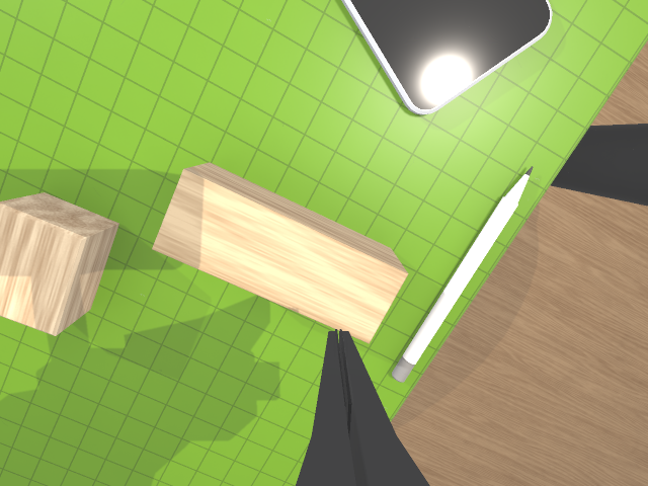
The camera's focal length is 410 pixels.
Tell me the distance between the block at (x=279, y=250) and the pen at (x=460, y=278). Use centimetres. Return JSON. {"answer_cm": 10.4}
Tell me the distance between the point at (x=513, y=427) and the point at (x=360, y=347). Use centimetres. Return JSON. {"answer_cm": 107.8}
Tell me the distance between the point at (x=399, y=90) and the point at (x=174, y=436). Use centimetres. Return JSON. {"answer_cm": 23.9}
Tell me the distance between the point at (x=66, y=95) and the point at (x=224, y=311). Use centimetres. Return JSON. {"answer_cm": 13.5}
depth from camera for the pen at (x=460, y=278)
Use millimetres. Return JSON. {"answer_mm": 220}
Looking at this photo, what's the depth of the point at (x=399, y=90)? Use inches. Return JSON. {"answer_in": 7.7}
